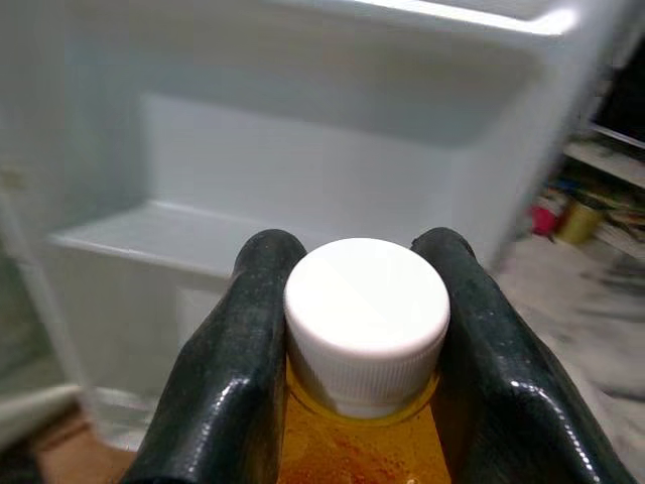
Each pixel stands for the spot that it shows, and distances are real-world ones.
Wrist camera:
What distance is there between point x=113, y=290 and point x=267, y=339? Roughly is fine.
39 centimeters
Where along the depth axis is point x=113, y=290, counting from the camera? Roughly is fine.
40 centimeters
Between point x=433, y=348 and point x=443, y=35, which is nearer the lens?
point x=433, y=348
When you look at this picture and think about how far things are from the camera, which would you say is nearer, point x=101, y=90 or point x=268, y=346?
point x=268, y=346
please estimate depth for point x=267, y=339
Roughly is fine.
6 centimeters
